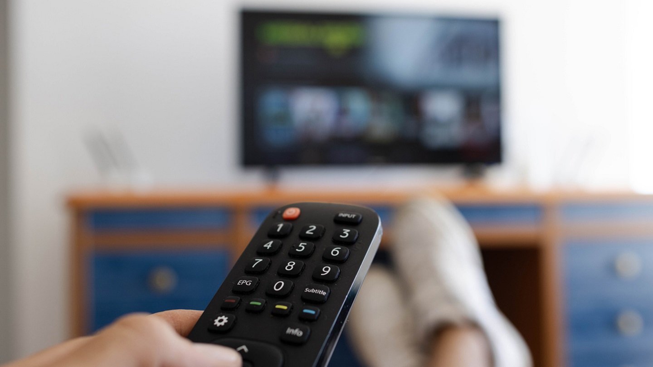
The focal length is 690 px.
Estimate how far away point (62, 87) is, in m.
2.098
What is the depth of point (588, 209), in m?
1.868
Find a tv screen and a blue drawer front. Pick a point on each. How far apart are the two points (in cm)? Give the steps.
Tv screen: pixel (369, 90), depth ≈ 206.9 cm
Blue drawer front: pixel (161, 219), depth ≈ 169.5 cm
Offset across the image ≈ 65.2 cm
Depth offset = 206.9 − 169.5 = 37.4 cm
Distance = √(offset across the image² + depth offset²) = √(65.2² + 37.4²) = 75.2 cm
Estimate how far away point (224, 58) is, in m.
2.191
